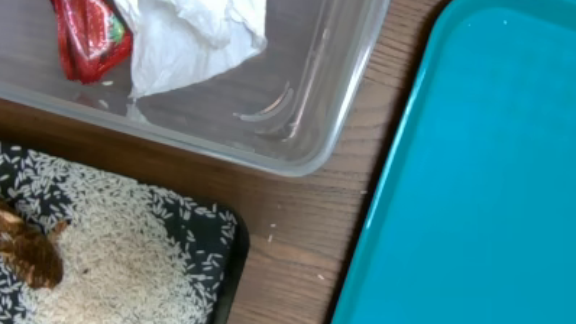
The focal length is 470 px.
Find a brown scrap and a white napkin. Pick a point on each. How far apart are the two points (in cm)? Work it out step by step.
Brown scrap: pixel (25, 250), depth ≈ 30.4 cm
White napkin: pixel (188, 5), depth ≈ 26.4 cm
Difference across the image ≈ 18.1 cm
Depth difference = 30.4 − 26.4 = 4.0 cm
Total distance = √(difference across the image² + depth difference²) = √(18.1² + 4.0²) = 18.5 cm
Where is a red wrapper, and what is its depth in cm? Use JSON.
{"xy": [96, 38], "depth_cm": 27.6}
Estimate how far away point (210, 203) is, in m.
0.32
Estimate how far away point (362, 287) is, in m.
0.34
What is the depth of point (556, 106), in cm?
31.7
